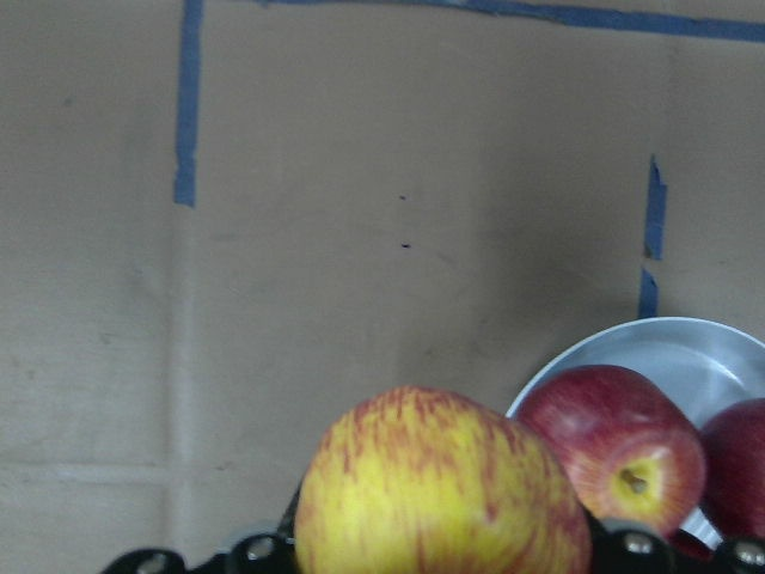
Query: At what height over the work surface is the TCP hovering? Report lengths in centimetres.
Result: 11.9 cm
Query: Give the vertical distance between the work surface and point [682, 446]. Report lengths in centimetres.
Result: 6.9 cm
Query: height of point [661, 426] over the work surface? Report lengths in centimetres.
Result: 6.9 cm
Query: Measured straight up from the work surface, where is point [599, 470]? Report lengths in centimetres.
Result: 7.1 cm
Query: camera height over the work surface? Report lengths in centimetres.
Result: 27.4 cm
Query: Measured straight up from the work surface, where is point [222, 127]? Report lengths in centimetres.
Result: 0.0 cm
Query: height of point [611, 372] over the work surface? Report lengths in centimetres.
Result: 4.9 cm
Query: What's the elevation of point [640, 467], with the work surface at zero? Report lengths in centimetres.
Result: 7.0 cm
